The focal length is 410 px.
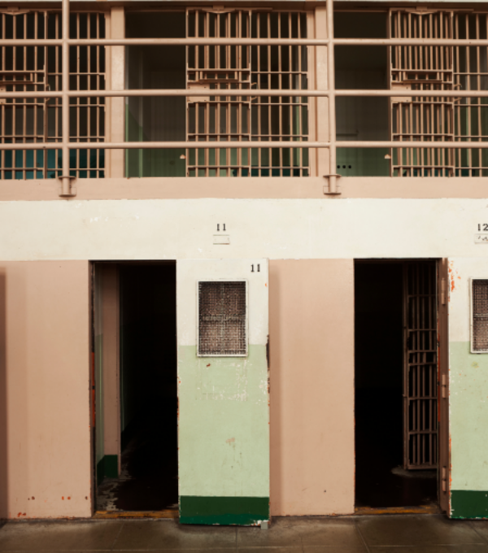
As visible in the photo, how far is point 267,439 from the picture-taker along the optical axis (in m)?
3.89

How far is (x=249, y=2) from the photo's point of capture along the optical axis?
188 inches

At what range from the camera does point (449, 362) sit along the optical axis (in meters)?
3.99

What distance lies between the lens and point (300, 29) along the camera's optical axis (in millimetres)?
4914

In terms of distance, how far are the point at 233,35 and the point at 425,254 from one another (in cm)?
373

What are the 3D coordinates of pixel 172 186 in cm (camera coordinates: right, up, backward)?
(-73, 92, -414)

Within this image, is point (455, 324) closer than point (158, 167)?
Yes

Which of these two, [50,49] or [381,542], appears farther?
[50,49]

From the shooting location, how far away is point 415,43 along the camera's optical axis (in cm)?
407

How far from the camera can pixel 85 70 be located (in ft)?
23.8

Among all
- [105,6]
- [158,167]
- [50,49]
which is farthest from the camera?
[158,167]

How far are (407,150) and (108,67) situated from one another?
3690 mm

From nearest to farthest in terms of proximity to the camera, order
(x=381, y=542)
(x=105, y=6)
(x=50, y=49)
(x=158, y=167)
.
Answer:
(x=381, y=542), (x=105, y=6), (x=50, y=49), (x=158, y=167)

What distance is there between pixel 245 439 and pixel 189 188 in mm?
2545

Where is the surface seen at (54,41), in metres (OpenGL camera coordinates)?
(-1.91, 2.37, -4.08)

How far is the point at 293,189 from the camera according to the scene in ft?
13.6

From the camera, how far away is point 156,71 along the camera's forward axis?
7949 mm

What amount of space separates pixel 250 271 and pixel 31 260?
7.35 feet

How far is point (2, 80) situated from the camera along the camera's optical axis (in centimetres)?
496

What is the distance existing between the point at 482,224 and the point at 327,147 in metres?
1.76

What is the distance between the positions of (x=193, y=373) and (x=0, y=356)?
1977 mm

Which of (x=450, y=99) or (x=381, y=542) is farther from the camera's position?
(x=450, y=99)

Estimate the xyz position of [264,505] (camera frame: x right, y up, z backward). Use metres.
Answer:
(0.20, -2.19, -3.88)
